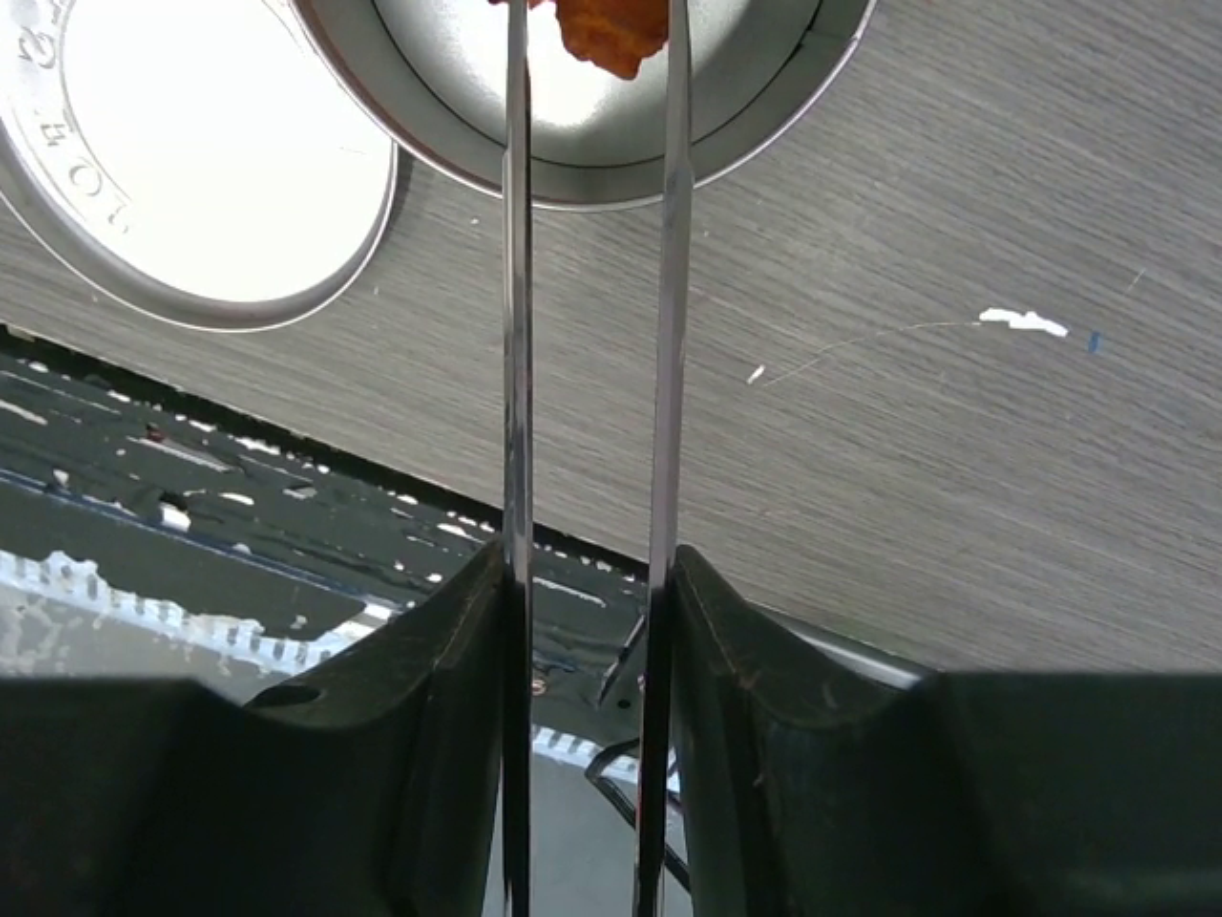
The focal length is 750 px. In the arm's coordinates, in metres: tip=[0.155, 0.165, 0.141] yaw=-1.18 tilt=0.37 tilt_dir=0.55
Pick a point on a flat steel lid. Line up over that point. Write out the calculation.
Flat steel lid: at (182, 153)
Going straight down, the gripper lands at: (619, 334)
Gap right in the picture: about -0.143 m
Gap up in the picture: about 0.061 m
Picture right, in the arm's axes = (cos(yaw), sin(yaw)) = (cos(-1.18), sin(-1.18)) = (0.381, -0.925)
Picture up, in the arm's axes = (-sin(yaw), cos(yaw)) = (0.925, 0.381)
Move = gap right * picture right + gap up * picture up = -0.143 * (0.381, -0.925) + 0.061 * (0.925, 0.381) = (0.002, 0.156) m
Target = tip + move = (0.155, 0.165) + (0.002, 0.156) = (0.157, 0.321) m
Distance to move = sqrt(0.002^2 + 0.156^2) = 0.156 m
Lined up already (within 0.02 m)? 0.156 >= 0.02, so no
